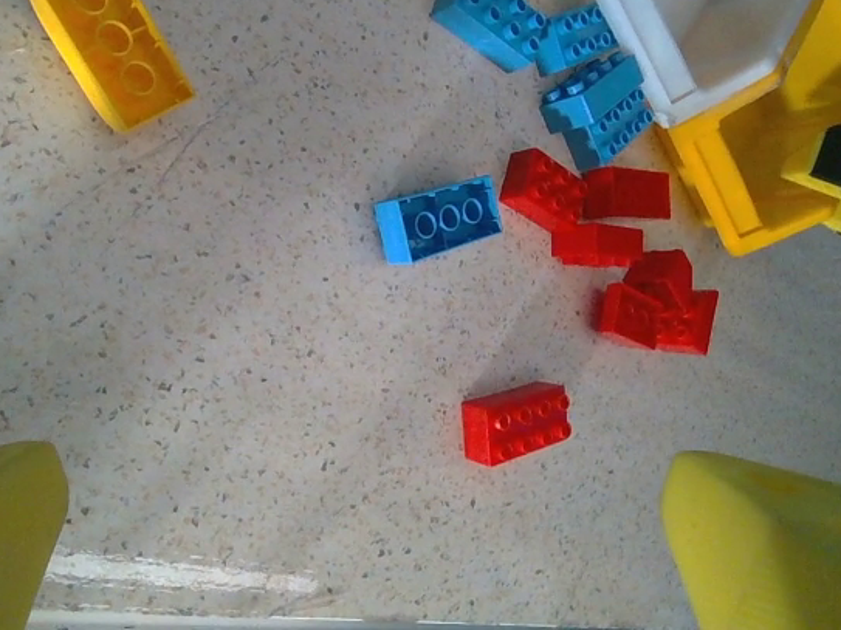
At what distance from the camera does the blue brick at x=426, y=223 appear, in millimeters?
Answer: Close to 297 millimeters.
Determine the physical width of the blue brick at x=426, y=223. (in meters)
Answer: Something like 0.030 meters.
